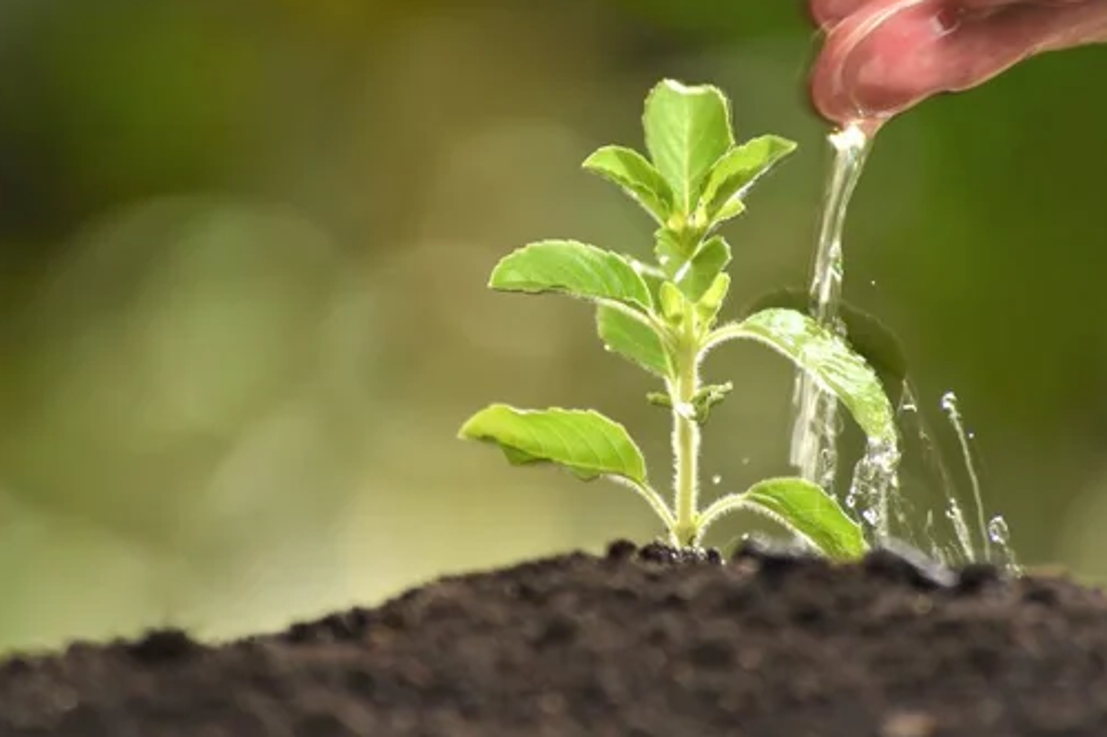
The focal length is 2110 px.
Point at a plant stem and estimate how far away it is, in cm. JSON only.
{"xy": [685, 437], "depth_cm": 49.0}
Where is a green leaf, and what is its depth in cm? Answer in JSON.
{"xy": [559, 441], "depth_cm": 48.1}
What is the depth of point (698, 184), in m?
0.496
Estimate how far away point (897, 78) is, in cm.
50.5
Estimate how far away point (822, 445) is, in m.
0.591
